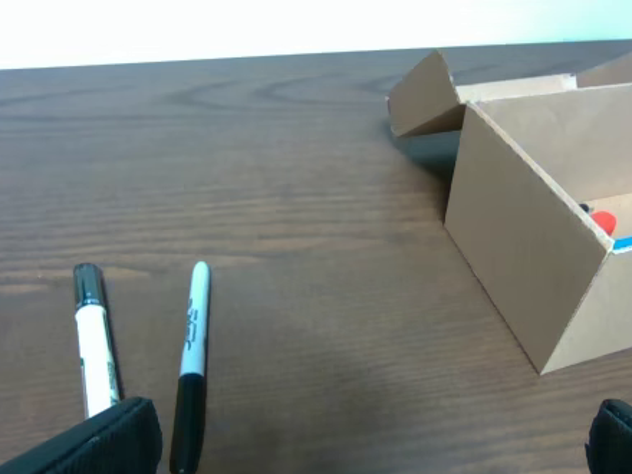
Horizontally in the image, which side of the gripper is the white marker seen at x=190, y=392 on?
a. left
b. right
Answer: a
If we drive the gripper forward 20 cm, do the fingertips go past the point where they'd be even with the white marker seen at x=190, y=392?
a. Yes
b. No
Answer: a
